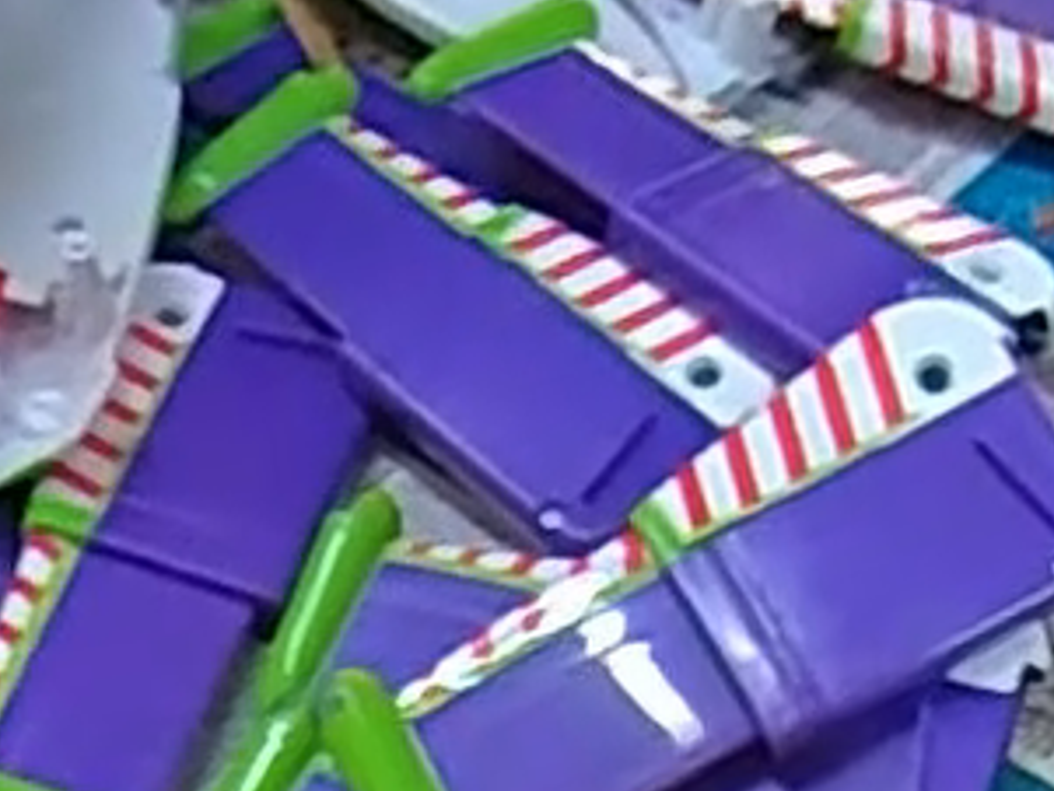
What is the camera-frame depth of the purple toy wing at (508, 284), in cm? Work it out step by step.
Edge pixels: (227, 124), (672, 474)
Real size parallel to the image plane ≈ 10.0 cm
Size in the image = √((672 − 227)² + (474 − 124)²) = 566 px
Focal length ≈ 2290 px
Depth = focal length × real size / size in the image = 2290 × 10.0 / 566 = 40.5 cm
